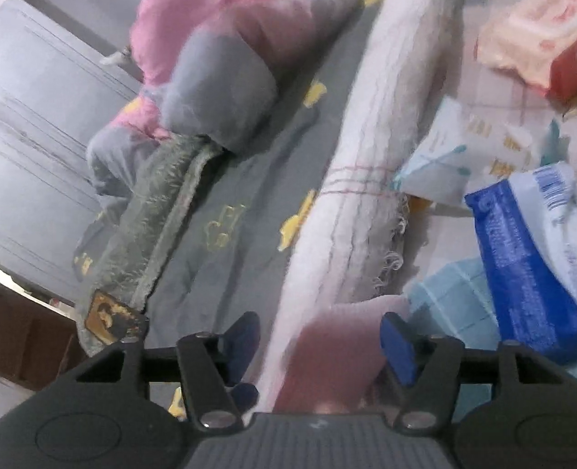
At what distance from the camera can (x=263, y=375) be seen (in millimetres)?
243

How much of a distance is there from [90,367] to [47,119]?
119.11 inches

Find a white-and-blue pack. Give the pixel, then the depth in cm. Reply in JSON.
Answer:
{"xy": [460, 152], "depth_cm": 22.2}

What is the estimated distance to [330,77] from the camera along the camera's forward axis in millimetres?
440

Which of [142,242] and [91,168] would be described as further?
[91,168]

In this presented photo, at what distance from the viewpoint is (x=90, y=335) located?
1.690 feet

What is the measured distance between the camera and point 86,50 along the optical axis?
2.252 m

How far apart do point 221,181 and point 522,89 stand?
44.1 centimetres

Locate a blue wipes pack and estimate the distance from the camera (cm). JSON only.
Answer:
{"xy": [537, 271], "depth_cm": 14.8}

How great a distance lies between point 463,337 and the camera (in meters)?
0.196

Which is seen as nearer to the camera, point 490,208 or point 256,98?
point 490,208

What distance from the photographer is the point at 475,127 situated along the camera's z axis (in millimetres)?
225

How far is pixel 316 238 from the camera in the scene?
0.274 metres

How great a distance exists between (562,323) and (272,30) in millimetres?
529

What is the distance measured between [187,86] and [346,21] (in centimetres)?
29.1

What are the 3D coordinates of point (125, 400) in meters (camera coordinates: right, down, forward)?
(-0.034, 0.033, 0.059)

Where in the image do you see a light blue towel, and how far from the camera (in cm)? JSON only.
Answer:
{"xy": [450, 290], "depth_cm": 21.8}

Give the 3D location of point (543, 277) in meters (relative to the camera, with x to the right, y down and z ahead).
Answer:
(0.136, 0.022, 0.145)

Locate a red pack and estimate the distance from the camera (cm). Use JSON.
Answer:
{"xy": [559, 48], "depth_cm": 18.4}

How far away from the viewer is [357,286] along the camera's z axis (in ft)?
0.807

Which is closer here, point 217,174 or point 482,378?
point 482,378

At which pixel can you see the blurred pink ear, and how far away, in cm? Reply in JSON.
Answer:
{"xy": [337, 350], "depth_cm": 13.1}
